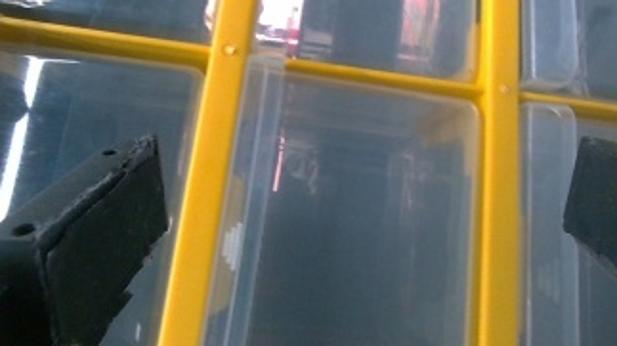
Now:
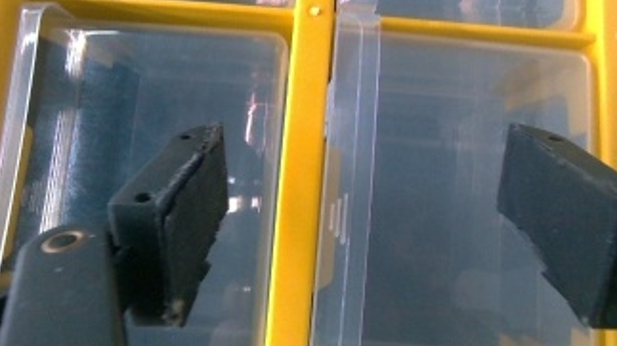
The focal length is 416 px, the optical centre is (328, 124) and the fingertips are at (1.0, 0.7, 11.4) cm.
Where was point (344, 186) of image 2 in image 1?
[239, 216]
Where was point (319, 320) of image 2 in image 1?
[211, 344]
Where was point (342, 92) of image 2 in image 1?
[245, 128]
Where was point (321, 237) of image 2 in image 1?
[215, 264]
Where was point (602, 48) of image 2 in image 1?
[489, 99]
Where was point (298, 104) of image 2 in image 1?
[207, 136]
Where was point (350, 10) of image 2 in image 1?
[260, 52]
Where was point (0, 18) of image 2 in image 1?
out of view
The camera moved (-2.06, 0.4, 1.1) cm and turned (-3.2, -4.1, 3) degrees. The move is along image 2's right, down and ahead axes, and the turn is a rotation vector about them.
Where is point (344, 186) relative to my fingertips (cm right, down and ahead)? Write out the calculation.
In image 1: (239, 216)
Lens distortion: small
Corrected for the turn = (239, 216) rotated by (3.2, 4.1, -3) degrees = (275, 195)
Disparity in x = 275 - 344 = -69 px
Pixels from centre = 275 - 328 = -53 px
Depth = (focal length × move right - pixels from centre × move ahead) / disparity = (416 × (-2.06) - (-53) × 1.1) / (-69) = (-856.96 - (-58.3)) / (-69) = -798.66 / (-69) = 11.6 cm
Right of the camera = (x - centre x) × depth / focal length = (344 - 328) × 11.6 / 416 = 0.4 cm
Down from the camera = (y - centre y) × depth / focal length = (186 - 124) × 11.6 / 416 = 1.7 cm
From the fingertips = (right, down, depth) - fingertips = (0.4, 1.7, 11.6) - (1.0, 0.7, 11.4) = (-0.6, 1.0, 0.2) cm
Would the fingertips close on that exact spot? maybe
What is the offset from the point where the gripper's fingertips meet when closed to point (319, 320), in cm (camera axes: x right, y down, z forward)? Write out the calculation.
In image 1: (211, 344)
Lens distortion: small
Corrected for the turn = (211, 344) rotated by (3.2, 4.1, -3) degrees = (256, 317)
Disparity in x = 256 - 319 = -63 px
Pixels from centre = 256 - 328 = -72 px
Depth = (focal length × move right - pixels from centre × move ahead) / disparity = (416 × (-2.06) - (-72) × 1.1) / (-63) = (-856.96 - (-79.2)) / (-63) = -777.76 / (-63) = 12.3 cm
Right of the camera = (x - centre x) × depth / focal length = (319 - 328) × 12.3 / 416 = -0.3 cm
Down from the camera = (y - centre y) × depth / focal length = (320 - 124) × 12.3 / 416 = 5.8 cm
From the fingertips = (right, down, depth) - fingertips = (-0.3, 5.8, 12.3) - (1.0, 0.7, 11.4) = (-1.3, 5.1, 0.9) cm
Would the fingertips close on that exact spot? no
